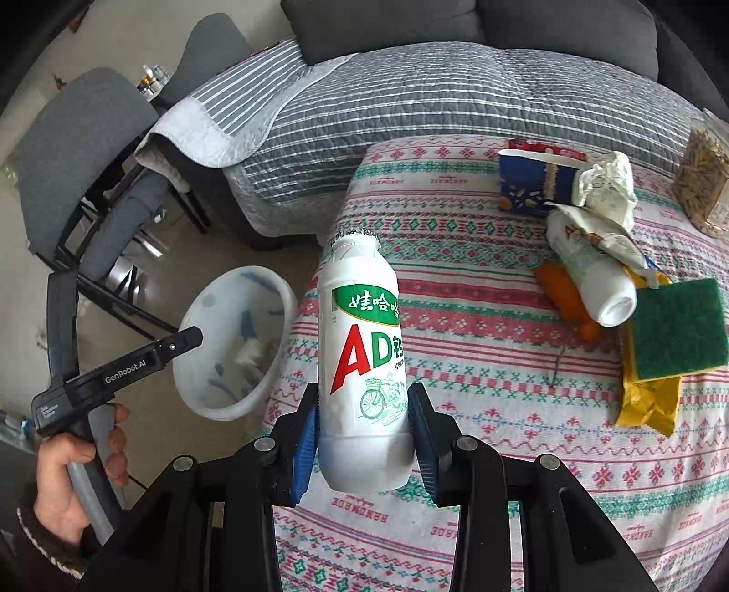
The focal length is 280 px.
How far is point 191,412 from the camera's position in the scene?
2.125ft

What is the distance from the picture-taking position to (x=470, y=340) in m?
0.190

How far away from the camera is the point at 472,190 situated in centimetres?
24.9

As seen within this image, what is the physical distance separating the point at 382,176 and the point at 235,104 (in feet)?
1.559

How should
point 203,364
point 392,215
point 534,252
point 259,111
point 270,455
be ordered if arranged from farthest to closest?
point 259,111 > point 203,364 > point 392,215 > point 534,252 > point 270,455

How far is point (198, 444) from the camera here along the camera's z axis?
0.595m

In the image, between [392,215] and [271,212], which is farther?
[271,212]

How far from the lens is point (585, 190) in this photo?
0.418 ft

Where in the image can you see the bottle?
[365,364]

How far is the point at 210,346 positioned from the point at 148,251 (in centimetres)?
150.7

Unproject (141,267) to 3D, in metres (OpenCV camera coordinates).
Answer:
(-1.314, -0.307, 1.231)

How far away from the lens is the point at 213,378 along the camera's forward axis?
35.1cm

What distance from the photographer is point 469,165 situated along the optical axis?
0.262 m

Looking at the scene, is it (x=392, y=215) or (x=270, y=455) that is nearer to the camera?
(x=270, y=455)

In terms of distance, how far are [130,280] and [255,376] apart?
1391 millimetres

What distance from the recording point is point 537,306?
0.183 m

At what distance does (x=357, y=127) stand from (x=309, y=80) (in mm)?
301

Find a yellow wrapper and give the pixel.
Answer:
(647,401)

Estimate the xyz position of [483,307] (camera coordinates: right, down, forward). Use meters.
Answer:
(0.087, -0.009, 0.198)
